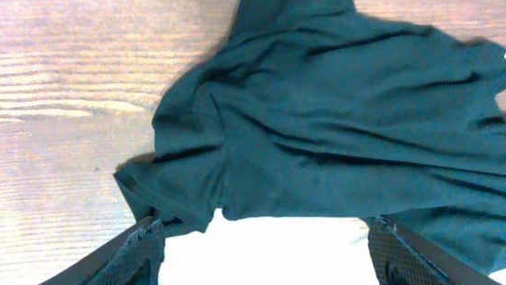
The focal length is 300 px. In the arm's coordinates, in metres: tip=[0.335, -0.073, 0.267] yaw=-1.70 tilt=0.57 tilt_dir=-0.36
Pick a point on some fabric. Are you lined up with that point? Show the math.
Fabric: pixel (333, 121)
Where the gripper would land: (234, 175)
Offset right in the image ≈ 0.120 m
Offset up in the image ≈ 0.067 m
Image right, in the arm's axes = (cos(yaw), sin(yaw)) = (cos(-1.70), sin(-1.70)) = (-0.129, -0.992)
Image up, in the arm's axes = (-sin(yaw), cos(yaw)) = (0.992, -0.129)
Move = offset right × image right + offset up × image up = 0.120 × (-0.129, -0.992) + 0.067 × (0.992, -0.129) = (0.051, -0.128) m
New position = tip + move = (0.335, -0.073) + (0.051, -0.128) = (0.386, -0.201) m
Distance to move = √(0.051² + (-0.128)²) = 0.138 m
Lined up (within 0.02 m)? 0.138 ≥ 0.02, so no
